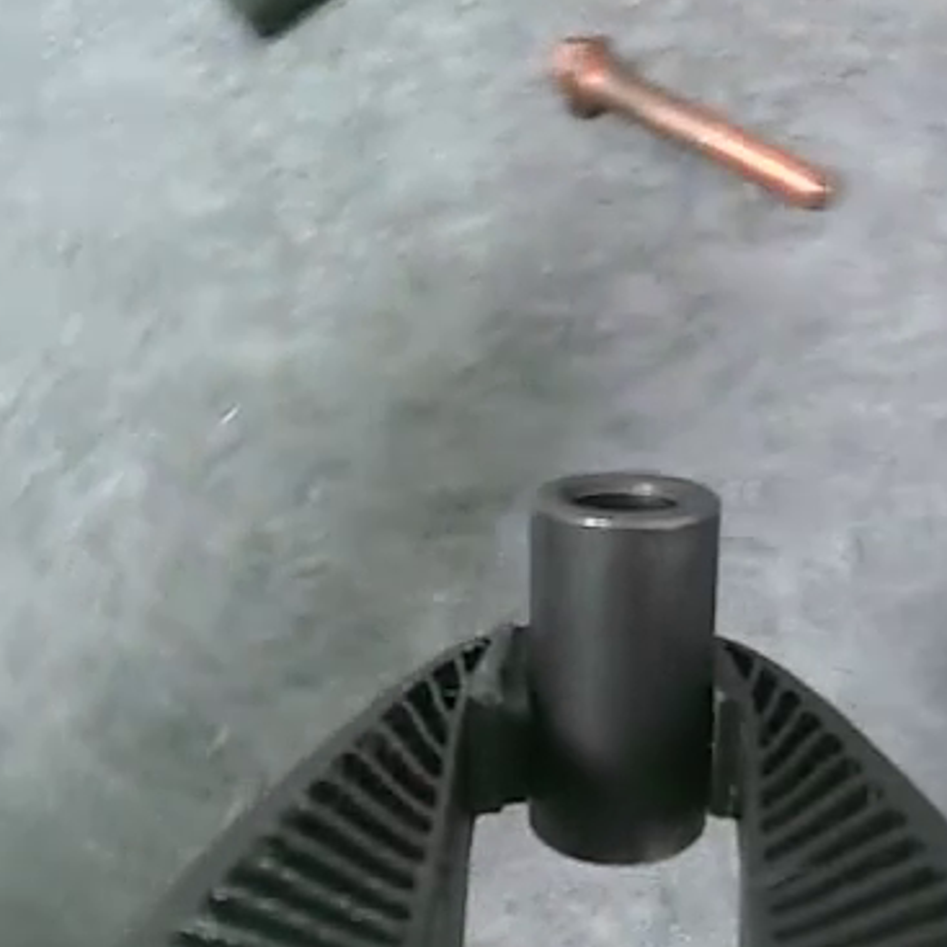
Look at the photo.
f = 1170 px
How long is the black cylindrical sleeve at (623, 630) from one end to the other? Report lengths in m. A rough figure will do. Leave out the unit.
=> 0.04
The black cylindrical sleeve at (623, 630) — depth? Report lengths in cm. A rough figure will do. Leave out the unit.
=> 12
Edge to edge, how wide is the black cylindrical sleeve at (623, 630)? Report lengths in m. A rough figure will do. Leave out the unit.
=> 0.02
